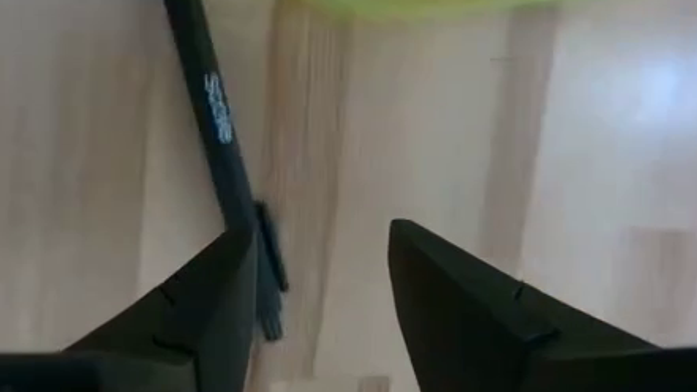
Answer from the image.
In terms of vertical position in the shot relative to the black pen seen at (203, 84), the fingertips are further down.
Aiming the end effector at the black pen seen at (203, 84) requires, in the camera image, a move up.
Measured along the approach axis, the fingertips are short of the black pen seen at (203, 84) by 4.6 centimeters.
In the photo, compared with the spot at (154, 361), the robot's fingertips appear higher.
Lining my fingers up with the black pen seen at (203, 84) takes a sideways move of 3.4 centimeters to the left.
